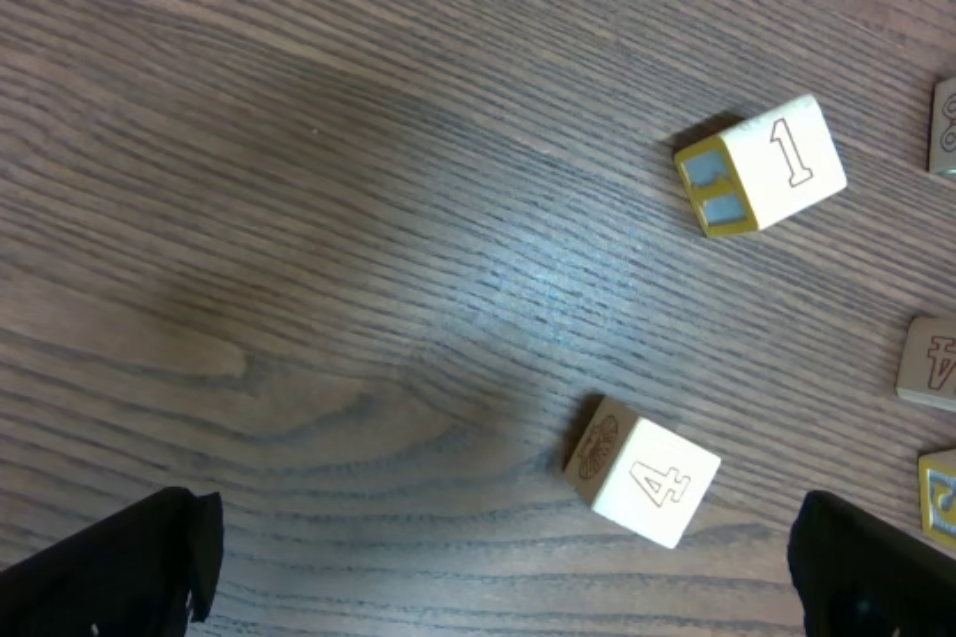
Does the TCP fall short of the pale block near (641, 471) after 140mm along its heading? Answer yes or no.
No

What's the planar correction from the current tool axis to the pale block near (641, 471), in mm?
Shift 45mm right and 38mm down.

